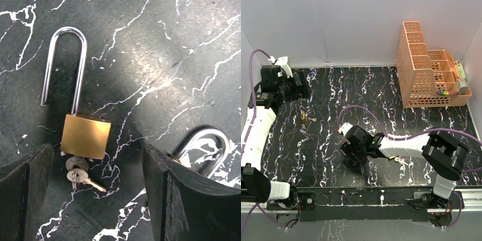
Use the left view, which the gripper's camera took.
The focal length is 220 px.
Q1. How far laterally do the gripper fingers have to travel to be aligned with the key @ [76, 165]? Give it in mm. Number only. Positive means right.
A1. -15

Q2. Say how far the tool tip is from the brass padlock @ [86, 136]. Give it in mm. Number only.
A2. 13

